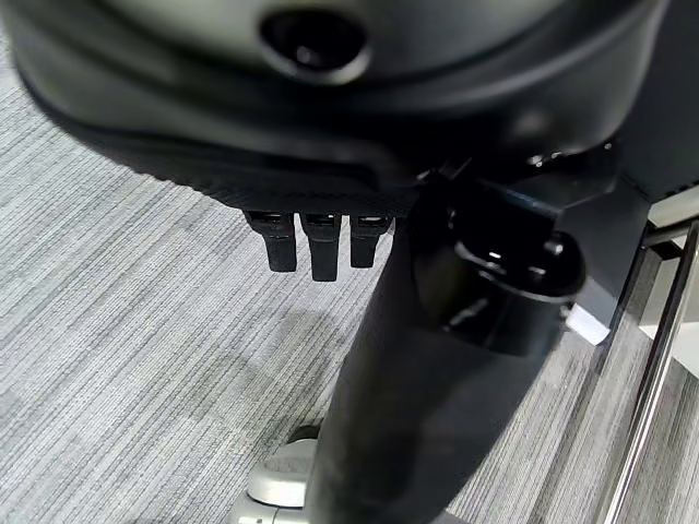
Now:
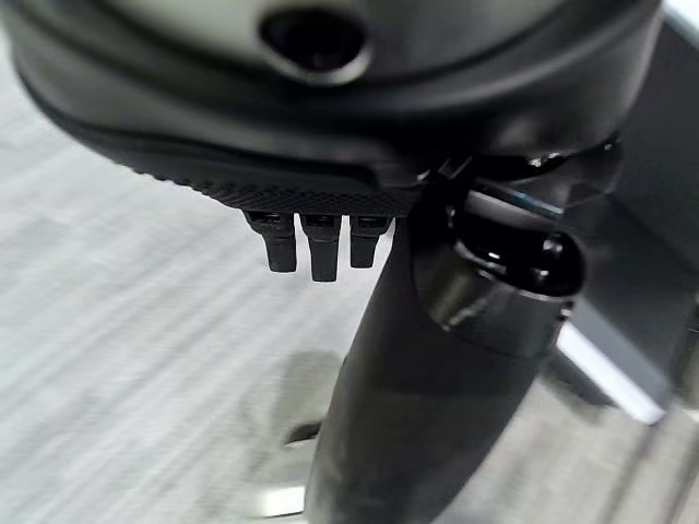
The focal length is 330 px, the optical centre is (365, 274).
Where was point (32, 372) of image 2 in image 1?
[25, 406]
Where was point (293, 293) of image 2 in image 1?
[272, 281]
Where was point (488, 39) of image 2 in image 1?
on the gripper
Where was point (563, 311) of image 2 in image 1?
on the gripper
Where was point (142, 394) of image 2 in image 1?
[141, 407]
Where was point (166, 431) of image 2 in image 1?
[172, 437]
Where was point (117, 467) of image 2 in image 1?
[131, 480]
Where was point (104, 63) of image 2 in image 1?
on the gripper
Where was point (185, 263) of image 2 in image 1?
[155, 271]
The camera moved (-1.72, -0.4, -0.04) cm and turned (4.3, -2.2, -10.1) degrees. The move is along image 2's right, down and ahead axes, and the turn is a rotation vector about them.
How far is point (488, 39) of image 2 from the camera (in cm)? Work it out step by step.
Match in image 1: it moves with the camera, so can't triangulate
Depth by eye ≈ 4.1 cm
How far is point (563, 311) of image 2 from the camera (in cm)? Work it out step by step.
Match in image 1: it moves with the camera, so can't triangulate
Depth by eye ≈ 6.8 cm
